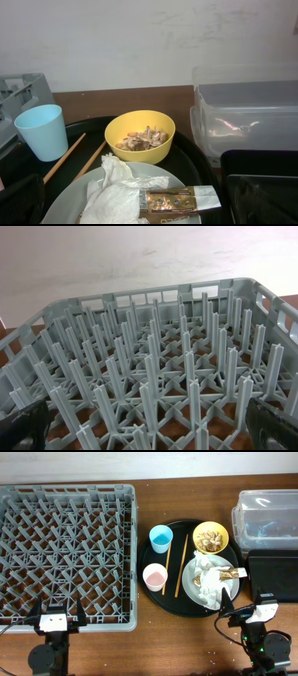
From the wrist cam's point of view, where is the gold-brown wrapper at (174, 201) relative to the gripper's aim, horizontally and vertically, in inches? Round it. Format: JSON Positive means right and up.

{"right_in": 2, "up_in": -4}

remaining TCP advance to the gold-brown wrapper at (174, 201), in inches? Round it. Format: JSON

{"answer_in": 4}

